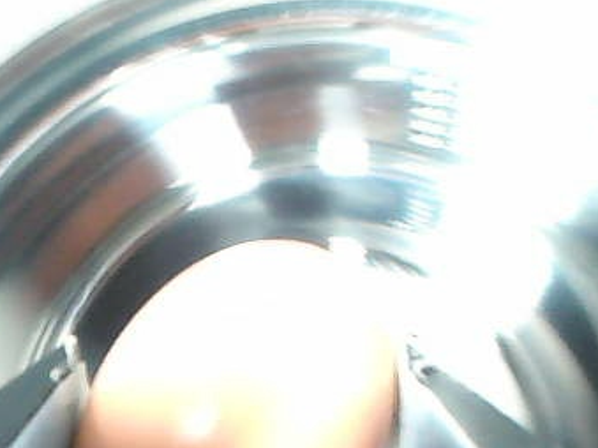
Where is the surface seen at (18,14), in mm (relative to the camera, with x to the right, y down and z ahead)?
(-136, -102, 376)

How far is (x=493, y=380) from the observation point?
10.24 inches

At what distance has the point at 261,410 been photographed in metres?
0.104

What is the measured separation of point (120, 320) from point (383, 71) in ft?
0.353

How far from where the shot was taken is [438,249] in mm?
259

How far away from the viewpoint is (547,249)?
23.6cm

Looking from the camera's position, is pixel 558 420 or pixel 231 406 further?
pixel 558 420

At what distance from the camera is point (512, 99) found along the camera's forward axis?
0.686 feet

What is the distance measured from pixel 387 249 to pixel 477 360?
0.045 metres

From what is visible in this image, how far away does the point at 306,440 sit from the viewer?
0.104 meters

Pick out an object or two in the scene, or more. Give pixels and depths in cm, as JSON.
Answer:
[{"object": "egg", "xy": [239, 403], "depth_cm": 10.4}]

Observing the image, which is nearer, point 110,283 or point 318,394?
point 318,394

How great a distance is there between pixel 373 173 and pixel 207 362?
0.480 ft

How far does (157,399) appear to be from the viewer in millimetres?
105

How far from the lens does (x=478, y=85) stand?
211 mm

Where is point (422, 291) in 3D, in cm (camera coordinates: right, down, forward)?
(4.1, 2.2, 26.8)

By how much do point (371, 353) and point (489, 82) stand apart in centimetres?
11.5

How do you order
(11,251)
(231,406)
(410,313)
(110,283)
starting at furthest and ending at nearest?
(410,313)
(110,283)
(11,251)
(231,406)
